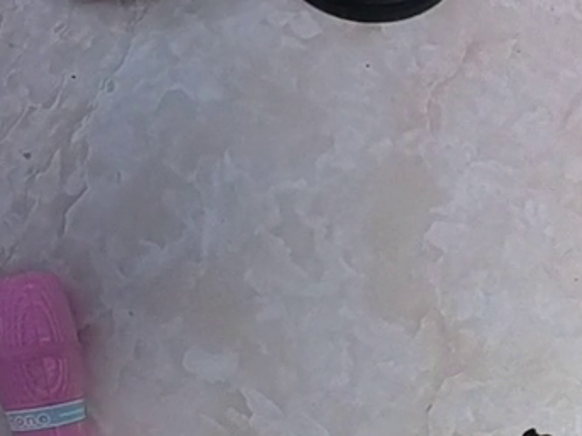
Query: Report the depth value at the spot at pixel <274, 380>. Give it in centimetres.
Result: About 27.0 cm
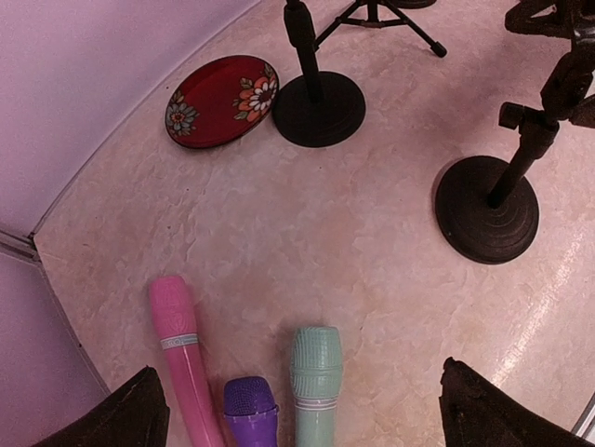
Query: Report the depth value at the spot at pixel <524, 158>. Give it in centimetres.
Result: About 19.2 cm
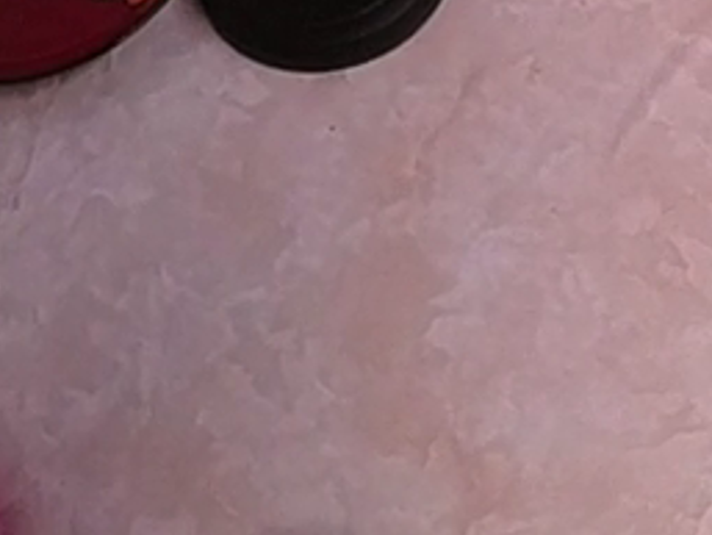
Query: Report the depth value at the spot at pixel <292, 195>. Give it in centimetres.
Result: About 37.7 cm
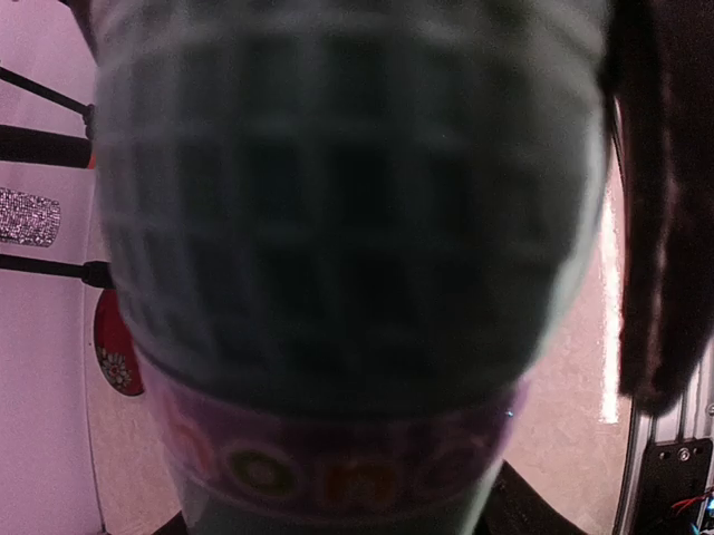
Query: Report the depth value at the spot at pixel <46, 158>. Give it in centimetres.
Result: About 30.2 cm
